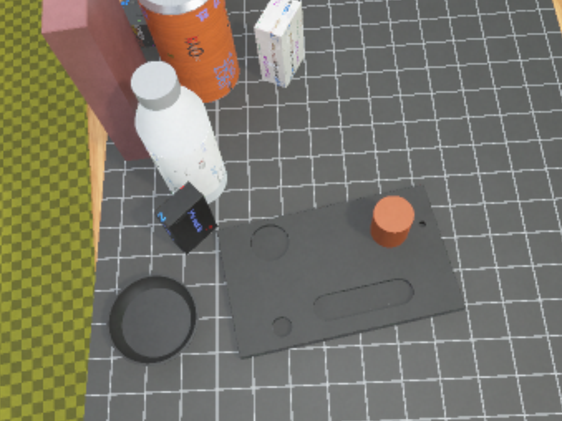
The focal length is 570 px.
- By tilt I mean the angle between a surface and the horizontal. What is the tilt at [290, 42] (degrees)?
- 90°
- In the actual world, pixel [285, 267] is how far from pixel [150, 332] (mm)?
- 120 mm
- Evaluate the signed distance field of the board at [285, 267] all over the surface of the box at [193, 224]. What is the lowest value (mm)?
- 5 mm
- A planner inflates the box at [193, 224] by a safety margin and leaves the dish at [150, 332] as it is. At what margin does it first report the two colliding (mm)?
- 24 mm
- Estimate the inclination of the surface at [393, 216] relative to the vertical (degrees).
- 90°
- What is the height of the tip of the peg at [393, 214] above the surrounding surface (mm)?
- 33 mm
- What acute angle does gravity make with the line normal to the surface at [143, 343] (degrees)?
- 1°
